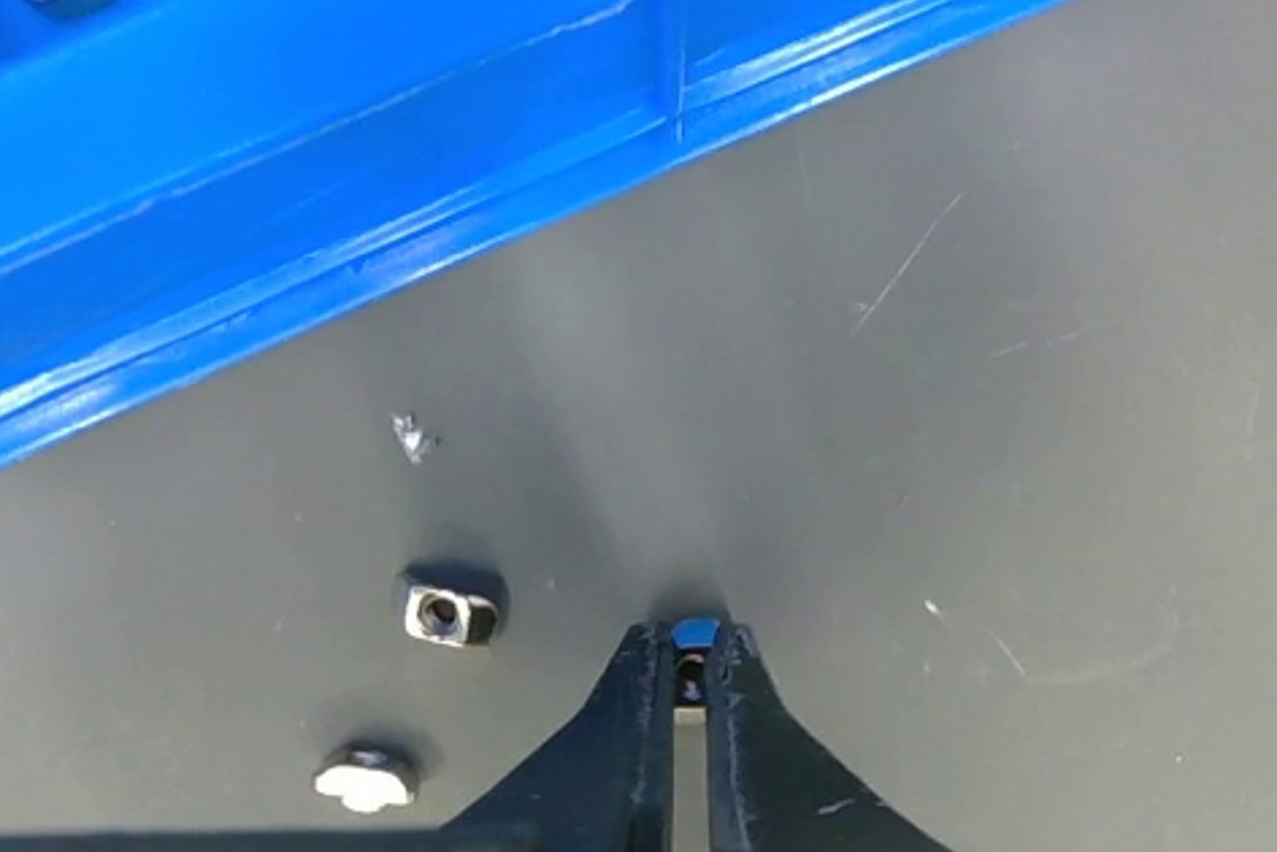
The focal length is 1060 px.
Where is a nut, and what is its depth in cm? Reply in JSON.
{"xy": [458, 620], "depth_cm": 14.7}
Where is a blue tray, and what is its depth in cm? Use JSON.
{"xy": [355, 74], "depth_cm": 6.3}
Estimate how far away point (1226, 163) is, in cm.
14.5
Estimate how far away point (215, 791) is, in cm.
15.4
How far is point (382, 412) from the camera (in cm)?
14.8
